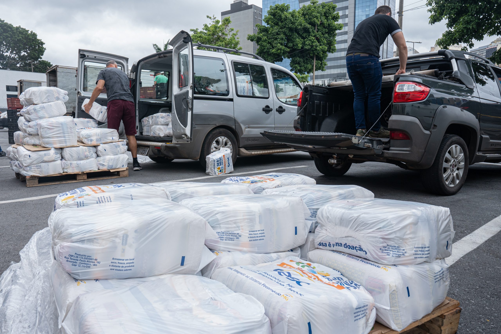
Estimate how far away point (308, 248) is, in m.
2.027
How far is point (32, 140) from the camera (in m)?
5.395
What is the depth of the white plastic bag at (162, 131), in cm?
665.2
